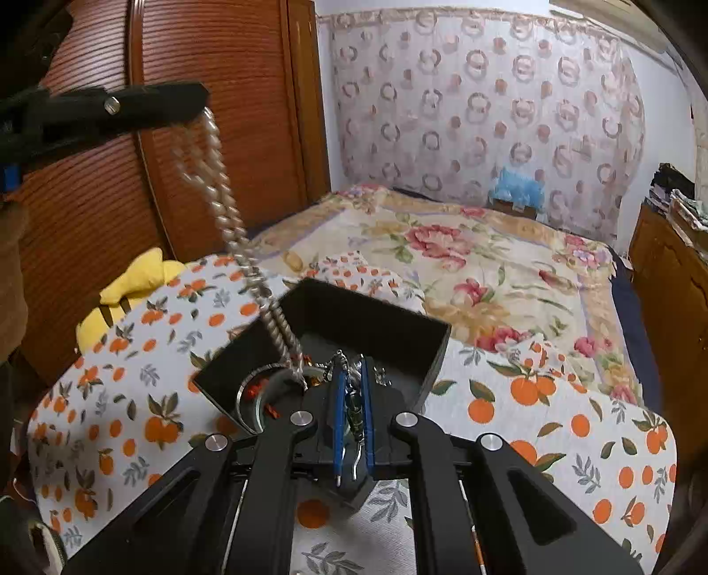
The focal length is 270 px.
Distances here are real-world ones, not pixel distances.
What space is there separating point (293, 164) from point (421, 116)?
1070 mm

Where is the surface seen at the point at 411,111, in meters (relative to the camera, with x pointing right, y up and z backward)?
(0.415, 1.316, -1.559)

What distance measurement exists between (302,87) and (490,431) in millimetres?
1412

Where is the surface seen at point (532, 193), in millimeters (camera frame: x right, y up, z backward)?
(1172, 689, -1404)

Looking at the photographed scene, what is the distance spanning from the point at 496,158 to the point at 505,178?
15.1 cm

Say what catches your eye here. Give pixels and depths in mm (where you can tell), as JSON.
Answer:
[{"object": "black box", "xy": [367, 322], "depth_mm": 209}, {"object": "full necklace", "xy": [230, 220]}, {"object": "orange-print cloth", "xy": [552, 424], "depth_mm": 152}, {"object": "silver bangles", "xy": [248, 398]}]

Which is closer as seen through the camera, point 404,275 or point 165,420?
point 165,420

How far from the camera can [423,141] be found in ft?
5.461

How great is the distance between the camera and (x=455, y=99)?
135.8cm

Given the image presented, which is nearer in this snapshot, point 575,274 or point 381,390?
point 381,390

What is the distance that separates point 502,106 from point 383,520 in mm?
1997

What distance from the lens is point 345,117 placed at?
181.6 centimetres

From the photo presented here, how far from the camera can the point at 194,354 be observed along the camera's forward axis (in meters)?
0.243

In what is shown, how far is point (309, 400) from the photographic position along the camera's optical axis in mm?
90

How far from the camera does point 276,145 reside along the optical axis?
1022mm

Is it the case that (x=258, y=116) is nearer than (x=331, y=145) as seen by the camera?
Yes

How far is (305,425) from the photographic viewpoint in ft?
0.245

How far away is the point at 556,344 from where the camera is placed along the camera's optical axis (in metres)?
0.527
